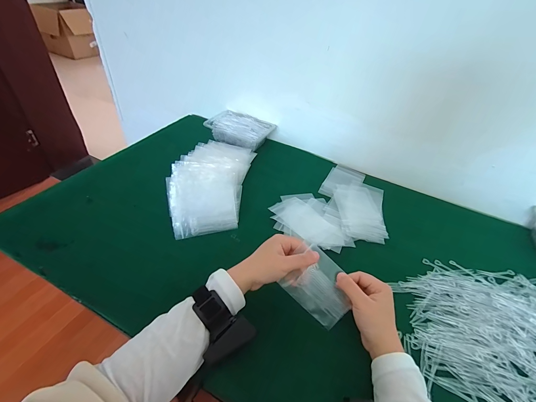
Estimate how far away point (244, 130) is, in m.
0.757
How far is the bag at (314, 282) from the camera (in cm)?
40.3
